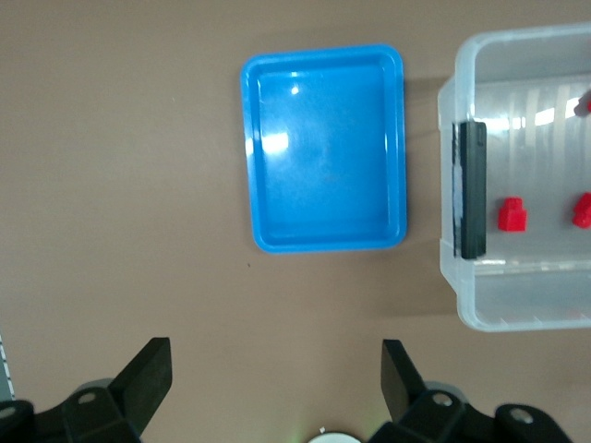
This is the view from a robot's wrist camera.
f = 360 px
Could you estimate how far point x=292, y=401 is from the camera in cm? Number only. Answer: 70
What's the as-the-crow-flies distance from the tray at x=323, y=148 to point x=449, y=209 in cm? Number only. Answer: 23
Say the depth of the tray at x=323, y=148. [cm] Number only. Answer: 62
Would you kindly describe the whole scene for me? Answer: The photo looks down on a plain tan surface with an empty blue tray near the middle and a clear plastic bin partly in view on the right. A few small red objects are inside the bin. Two black gripper fingers reach in from the bottom edge, with part of a round white object between them.
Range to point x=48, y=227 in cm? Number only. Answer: 67
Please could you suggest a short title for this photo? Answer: Robot Gripper Above a Tabletop
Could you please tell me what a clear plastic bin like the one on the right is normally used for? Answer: It is normally used for storing and carrying things.
